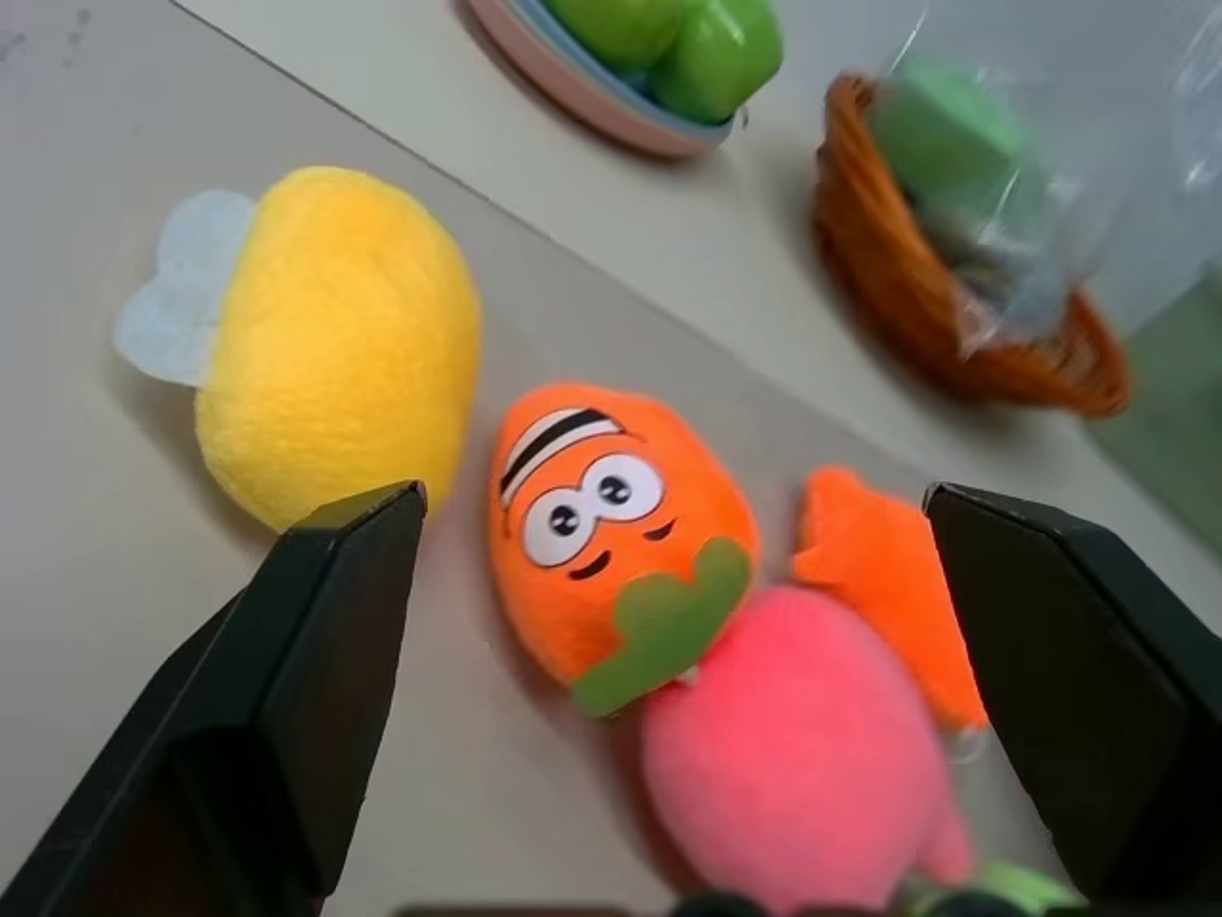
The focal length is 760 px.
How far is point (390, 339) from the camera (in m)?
0.168
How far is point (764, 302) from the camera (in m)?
0.400
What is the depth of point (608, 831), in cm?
18.3
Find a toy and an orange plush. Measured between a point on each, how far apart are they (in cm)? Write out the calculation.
Toy: pixel (335, 390), depth ≈ 15.7 cm
Orange plush: pixel (611, 545), depth ≈ 17.2 cm
Difference across the image ≈ 6.7 cm
Depth difference = 17.2 - 15.7 = 1.5 cm
Distance = √(difference across the image² + depth difference²) = √(6.7² + 1.5²) = 6.9 cm
